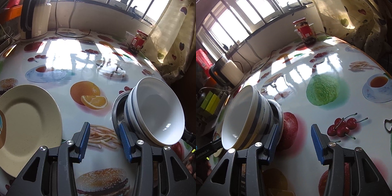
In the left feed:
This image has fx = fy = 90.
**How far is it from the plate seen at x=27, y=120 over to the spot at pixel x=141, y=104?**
19.0 cm

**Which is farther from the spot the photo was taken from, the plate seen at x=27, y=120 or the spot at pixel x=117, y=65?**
the spot at pixel x=117, y=65

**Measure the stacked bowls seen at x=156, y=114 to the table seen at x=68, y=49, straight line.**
31.8 cm

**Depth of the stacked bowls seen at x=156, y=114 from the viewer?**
14.6 cm

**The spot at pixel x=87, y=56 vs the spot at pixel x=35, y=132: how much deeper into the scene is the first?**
17.3 cm

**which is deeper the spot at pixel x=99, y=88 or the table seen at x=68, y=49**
the table seen at x=68, y=49

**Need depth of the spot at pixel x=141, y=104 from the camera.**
15.1 cm

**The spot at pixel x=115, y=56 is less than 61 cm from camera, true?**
yes

